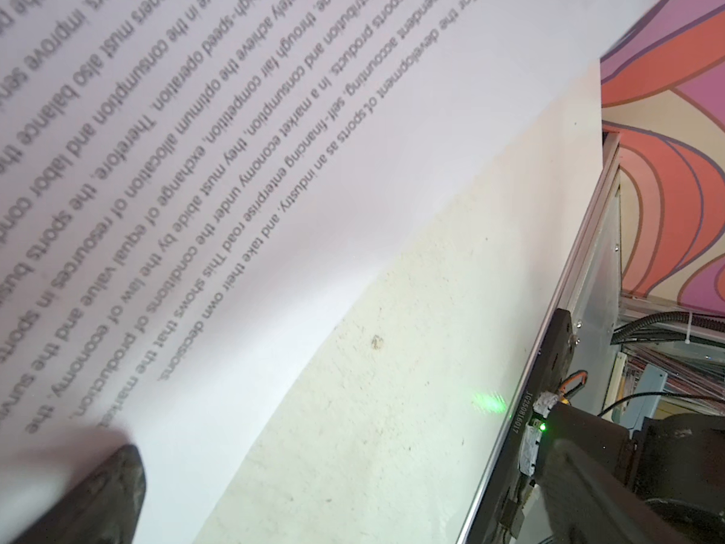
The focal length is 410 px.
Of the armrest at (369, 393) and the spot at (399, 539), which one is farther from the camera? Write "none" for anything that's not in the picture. none
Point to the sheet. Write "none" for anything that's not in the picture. (195, 103)
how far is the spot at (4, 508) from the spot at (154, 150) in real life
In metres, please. 0.073
